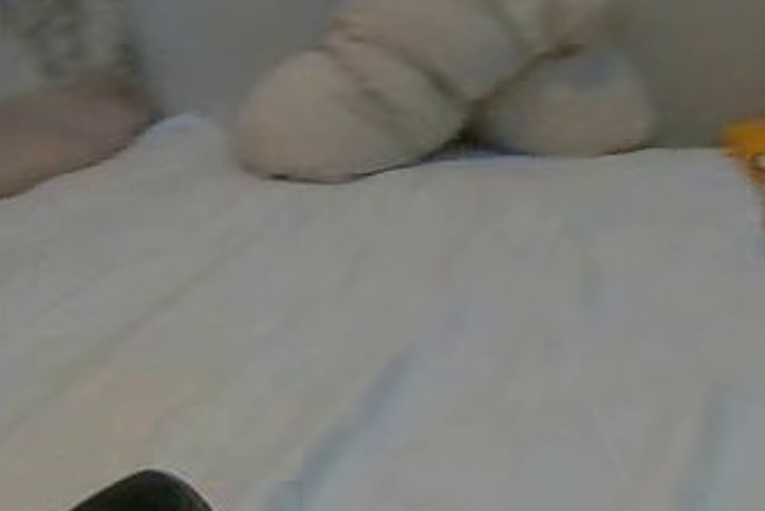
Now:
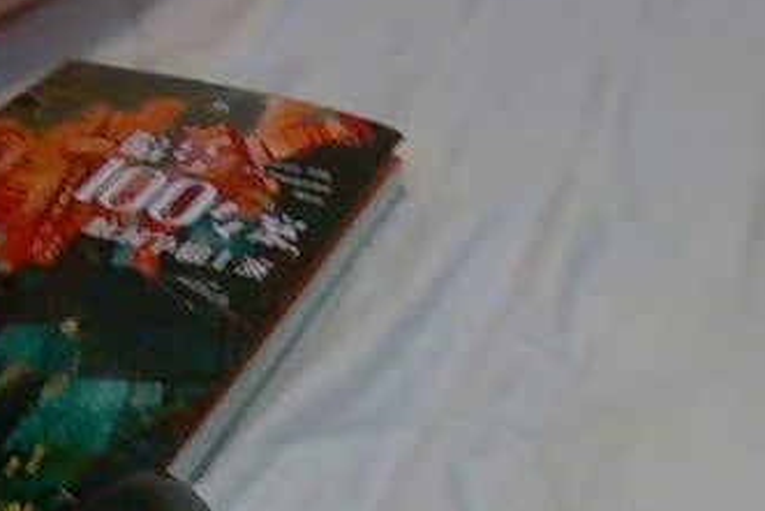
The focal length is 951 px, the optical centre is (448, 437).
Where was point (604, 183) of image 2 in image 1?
out of view
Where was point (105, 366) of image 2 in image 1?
out of view
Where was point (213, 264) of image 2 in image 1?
out of view
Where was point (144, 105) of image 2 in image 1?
out of view
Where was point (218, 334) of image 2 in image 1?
out of view
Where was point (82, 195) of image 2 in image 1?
out of view
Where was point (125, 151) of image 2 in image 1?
out of view
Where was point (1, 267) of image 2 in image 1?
out of view
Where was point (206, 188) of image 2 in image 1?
out of view
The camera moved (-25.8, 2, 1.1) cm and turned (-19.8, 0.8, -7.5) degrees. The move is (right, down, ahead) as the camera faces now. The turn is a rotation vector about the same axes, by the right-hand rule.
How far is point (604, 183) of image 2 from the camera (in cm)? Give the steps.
Match in image 1: out of view, so can't triangulate
Estimated depth ≈ 35.6 cm
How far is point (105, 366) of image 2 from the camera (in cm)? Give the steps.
Match in image 1: out of view, so can't triangulate
Estimated depth ≈ 25.6 cm
